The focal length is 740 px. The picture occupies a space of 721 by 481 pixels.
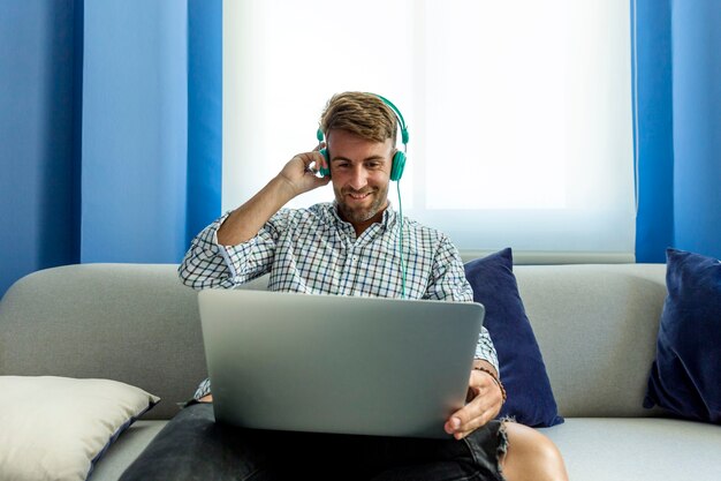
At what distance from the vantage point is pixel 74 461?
50.4 inches

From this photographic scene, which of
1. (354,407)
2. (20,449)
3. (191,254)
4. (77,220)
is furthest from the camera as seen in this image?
(77,220)

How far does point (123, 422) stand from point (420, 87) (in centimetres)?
147

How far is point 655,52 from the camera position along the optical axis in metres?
2.28

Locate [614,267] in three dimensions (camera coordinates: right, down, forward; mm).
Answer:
(701, 73, 2037)

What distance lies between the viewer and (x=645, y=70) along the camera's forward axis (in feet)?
7.50

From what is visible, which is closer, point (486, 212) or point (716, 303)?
point (716, 303)

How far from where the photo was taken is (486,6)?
2.44 meters

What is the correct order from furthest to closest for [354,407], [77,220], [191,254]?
[77,220] > [191,254] > [354,407]

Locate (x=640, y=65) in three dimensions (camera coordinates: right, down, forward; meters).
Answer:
(0.87, -0.54, 2.29)

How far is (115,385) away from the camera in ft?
5.17

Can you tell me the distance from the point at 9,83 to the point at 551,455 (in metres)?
1.67

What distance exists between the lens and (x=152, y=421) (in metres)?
1.74

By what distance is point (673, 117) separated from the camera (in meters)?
2.27

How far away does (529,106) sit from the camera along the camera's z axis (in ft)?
7.91

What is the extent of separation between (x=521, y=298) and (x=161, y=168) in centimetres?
118

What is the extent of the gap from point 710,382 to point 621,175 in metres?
0.86

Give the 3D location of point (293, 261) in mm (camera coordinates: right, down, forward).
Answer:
(-145, 45, 1589)

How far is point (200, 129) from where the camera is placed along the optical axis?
7.86 ft

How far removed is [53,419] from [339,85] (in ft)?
4.84

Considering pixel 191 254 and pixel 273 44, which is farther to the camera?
pixel 273 44

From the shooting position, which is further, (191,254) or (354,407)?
(191,254)

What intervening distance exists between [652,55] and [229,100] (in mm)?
1364
